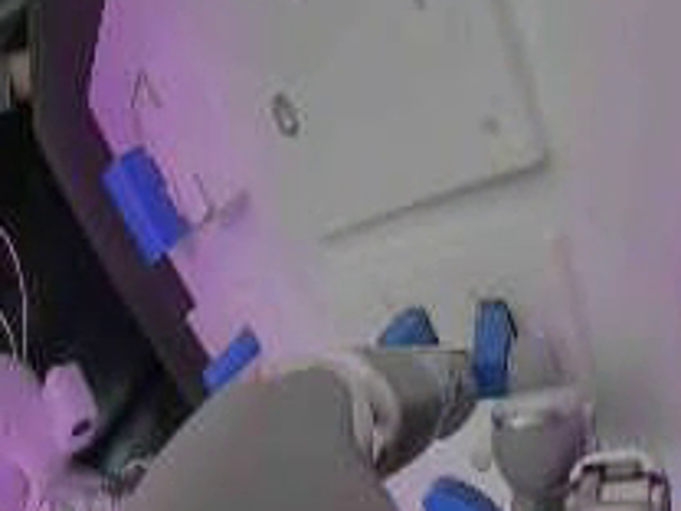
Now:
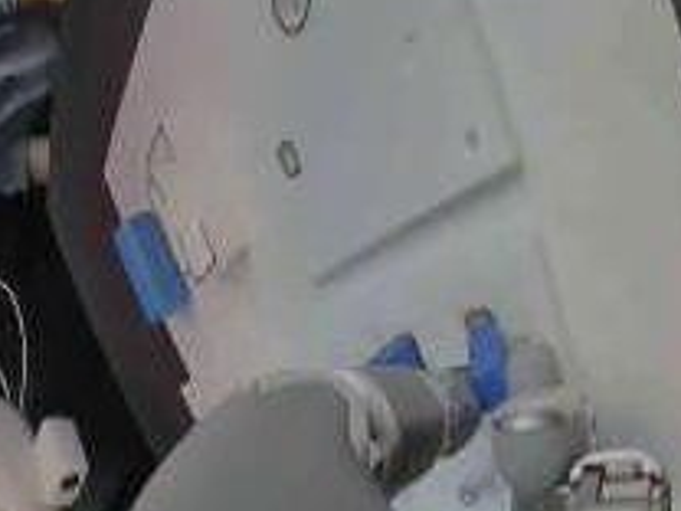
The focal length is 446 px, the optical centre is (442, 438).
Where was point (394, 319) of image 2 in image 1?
[405, 290]
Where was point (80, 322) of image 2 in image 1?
[78, 243]
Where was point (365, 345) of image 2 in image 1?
[375, 311]
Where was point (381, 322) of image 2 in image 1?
[392, 290]
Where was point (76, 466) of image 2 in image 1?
[86, 413]
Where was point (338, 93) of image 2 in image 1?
[337, 54]
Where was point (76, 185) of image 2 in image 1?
[61, 116]
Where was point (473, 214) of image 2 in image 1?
[490, 196]
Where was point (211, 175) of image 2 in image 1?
[201, 123]
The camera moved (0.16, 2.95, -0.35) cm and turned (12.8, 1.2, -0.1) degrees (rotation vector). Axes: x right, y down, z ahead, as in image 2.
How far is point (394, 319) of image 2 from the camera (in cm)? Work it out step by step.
Same point in image 1: (405, 290)
Lens distortion: too large to triangulate
Depth by eye ≈ 17.2 cm
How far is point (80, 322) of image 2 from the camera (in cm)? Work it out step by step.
Same point in image 1: (78, 243)
Lens distortion: too large to triangulate
Depth by eye ≈ 61.6 cm
